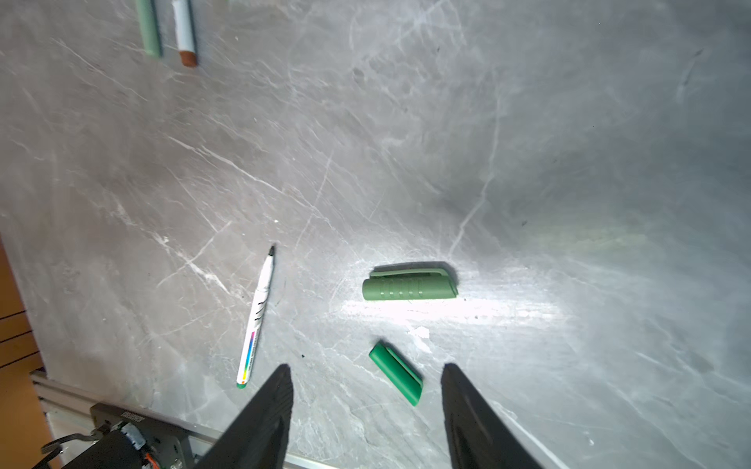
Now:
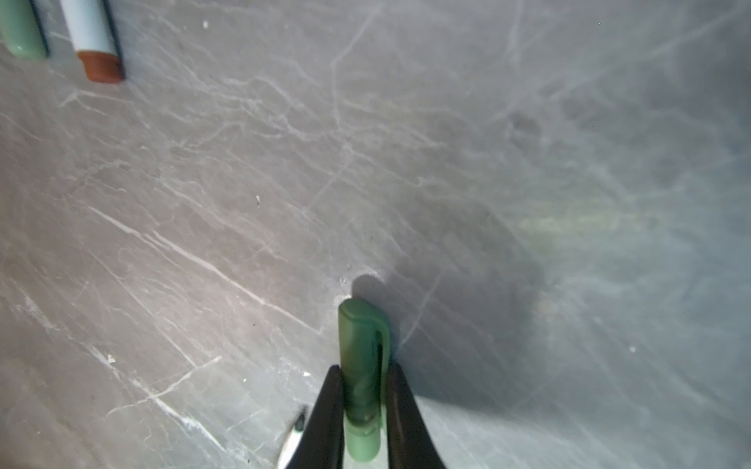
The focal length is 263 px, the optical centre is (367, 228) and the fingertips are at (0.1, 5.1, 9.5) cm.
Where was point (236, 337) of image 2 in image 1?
[240, 205]
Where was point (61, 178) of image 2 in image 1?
[156, 121]
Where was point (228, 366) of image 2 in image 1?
[235, 226]
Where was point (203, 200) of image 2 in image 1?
[229, 124]
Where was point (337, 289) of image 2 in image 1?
[290, 164]
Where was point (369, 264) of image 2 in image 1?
[304, 147]
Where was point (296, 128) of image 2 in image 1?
[273, 82]
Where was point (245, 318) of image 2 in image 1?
[246, 191]
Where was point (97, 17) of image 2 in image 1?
[189, 35]
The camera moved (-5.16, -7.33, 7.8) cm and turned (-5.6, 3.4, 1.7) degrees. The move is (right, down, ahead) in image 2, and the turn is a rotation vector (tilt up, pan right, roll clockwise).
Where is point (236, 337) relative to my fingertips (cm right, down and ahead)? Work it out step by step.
Same point in image 1: (240, 205)
Lens distortion: small
Corrected for the turn = (240, 205) rotated by (5.6, -3.4, -1.7) degrees = (217, 182)
Parallax in y = 182 - 337 = -155 px
Pixels from centre = 182 - 228 = -46 px
Depth = (focal length · move down - pixels from centre · move ahead) / parallax = (263 · (-7.33) - (-46) · 7.8) / (-155) = (-1927.79 - (-358.8)) / (-155) = -1568.99 / (-155) = 10.1 cm
Right of the camera ≈ -5.0 cm
Down from the camera ≈ 3.9 cm
Offset = (right, down, depth) - fingertips = (-5.0, 3.9, 10.1) - (0.1, 5.1, 9.5) = (-5.1, -1.2, 0.6) cm
Between the fingers? no
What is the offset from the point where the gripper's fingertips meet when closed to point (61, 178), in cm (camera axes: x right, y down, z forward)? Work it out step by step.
Same point in image 1: (156, 121)
Lens distortion: small, but non-square pixels can throw off triangulation
Depth ≈ 11.1 cm
Right of the camera = (x - centre x) · depth / focal length = (61 - 367) · 11.1 / 263 = -12.9 cm
Down from the camera = (y - centre y) · depth / focal length = (178 - 228) · 11.1 / 263 = -2.1 cm
Offset = (right, down, depth) - fingertips = (-12.9, -2.1, 11.1) - (0.1, 5.1, 9.5) = (-13.0, -7.2, 1.6) cm
Between the fingers? no
